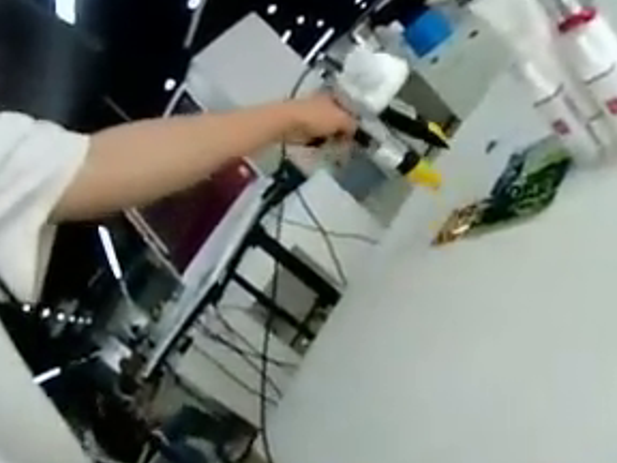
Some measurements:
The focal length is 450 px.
farther object (pixel (x=315, y=391) | pixel (x=588, y=307)) - Pixel (x=315, y=391)
distance between pixel (x=547, y=346) and pixel (x=315, y=391) - 12.3 inches
depth at pixel (x=356, y=337) - 20.2 inches
dist pixel (x=395, y=245) to pixel (x=333, y=397) - 9.9 inches
